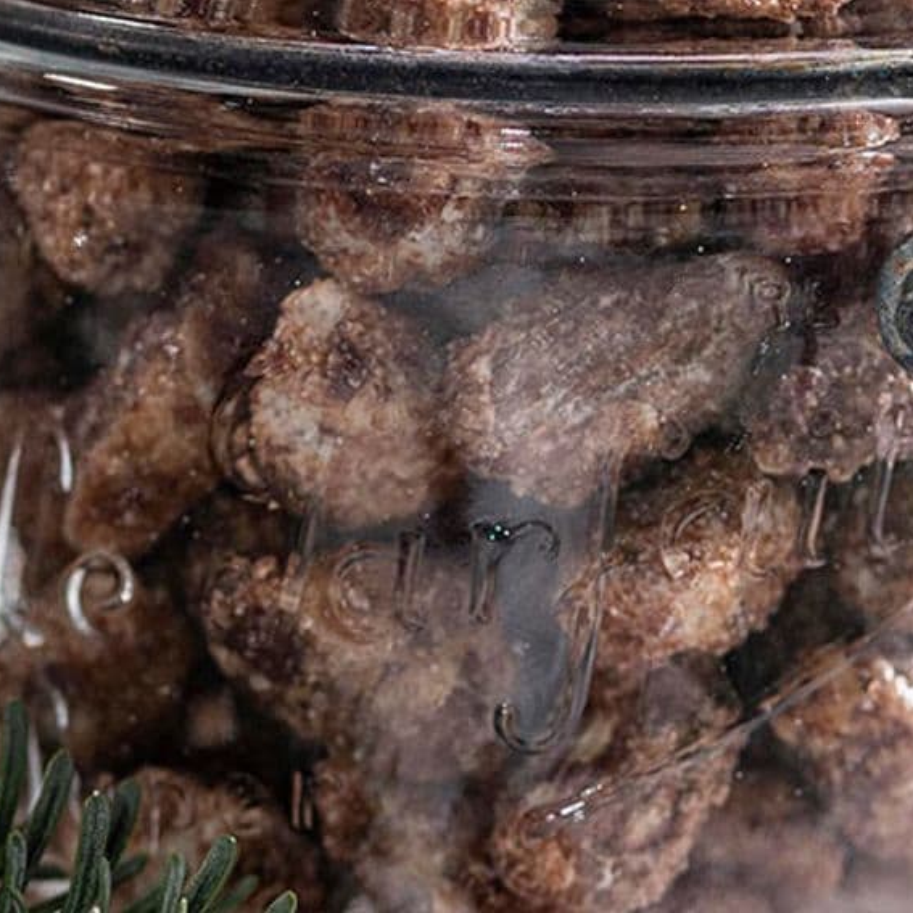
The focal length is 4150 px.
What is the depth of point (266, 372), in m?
0.293
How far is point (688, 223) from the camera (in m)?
0.293
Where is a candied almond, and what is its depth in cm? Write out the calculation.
Pixel: (606, 371)
Endpoints: (453, 443), (786, 280)
Size in pixels = sqrt((786 - 453)^2 + (443 - 280)^2) = 371 px
Physical size: about 2.6 cm
Distance from the camera = focal length * physical size / size in pixels = 4150 * 2.6 / 371 = 29.1 cm
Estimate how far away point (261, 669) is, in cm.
29.8
